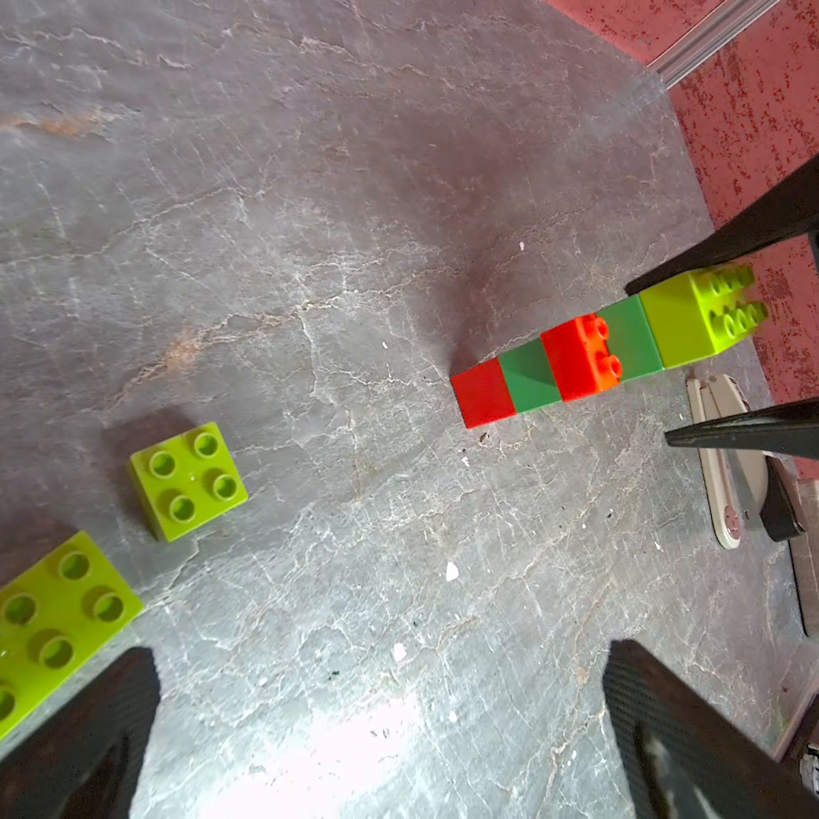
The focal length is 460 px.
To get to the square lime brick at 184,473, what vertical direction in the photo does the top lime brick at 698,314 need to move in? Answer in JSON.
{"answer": "down"}
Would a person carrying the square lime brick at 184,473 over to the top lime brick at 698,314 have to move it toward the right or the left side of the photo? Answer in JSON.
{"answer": "right"}
